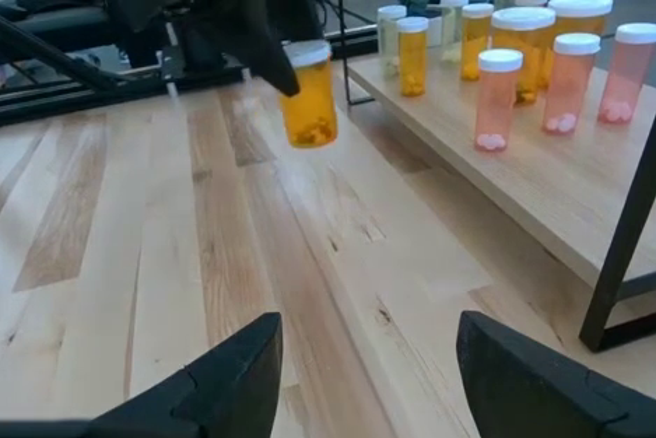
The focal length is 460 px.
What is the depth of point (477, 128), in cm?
31.6
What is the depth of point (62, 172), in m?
0.475
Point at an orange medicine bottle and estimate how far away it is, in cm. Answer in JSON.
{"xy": [309, 102], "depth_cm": 33.8}
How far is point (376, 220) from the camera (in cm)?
34.4
